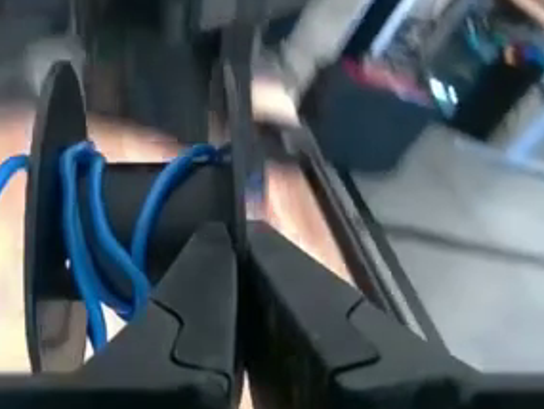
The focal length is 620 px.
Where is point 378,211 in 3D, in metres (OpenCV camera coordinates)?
(0.384, 0.019, 2.385)

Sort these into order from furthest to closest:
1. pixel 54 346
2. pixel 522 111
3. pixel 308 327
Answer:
1. pixel 522 111
2. pixel 54 346
3. pixel 308 327

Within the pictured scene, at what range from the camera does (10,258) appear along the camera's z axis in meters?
0.449

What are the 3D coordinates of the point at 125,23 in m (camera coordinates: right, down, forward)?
(-0.060, -0.074, 0.242)

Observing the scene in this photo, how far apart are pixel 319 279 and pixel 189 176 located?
0.050m

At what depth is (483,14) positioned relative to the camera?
3378 mm

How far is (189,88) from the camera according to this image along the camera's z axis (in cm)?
25.9

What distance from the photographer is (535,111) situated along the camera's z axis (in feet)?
10.983

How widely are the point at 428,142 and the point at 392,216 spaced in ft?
2.731

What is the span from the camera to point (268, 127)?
0.750 metres

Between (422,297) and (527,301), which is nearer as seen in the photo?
(422,297)

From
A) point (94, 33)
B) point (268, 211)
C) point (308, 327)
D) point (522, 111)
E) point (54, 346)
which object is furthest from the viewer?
point (522, 111)

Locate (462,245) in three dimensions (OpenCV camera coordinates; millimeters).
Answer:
(704, 147, 2487)

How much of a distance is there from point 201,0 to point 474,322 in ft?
6.762

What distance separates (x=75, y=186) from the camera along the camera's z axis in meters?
0.122

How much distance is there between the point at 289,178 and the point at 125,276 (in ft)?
1.992

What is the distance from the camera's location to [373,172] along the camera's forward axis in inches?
100.08

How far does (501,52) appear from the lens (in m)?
3.157

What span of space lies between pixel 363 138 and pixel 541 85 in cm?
137.7

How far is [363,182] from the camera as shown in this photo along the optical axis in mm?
2491

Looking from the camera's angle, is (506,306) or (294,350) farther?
(506,306)

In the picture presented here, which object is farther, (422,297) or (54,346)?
(422,297)
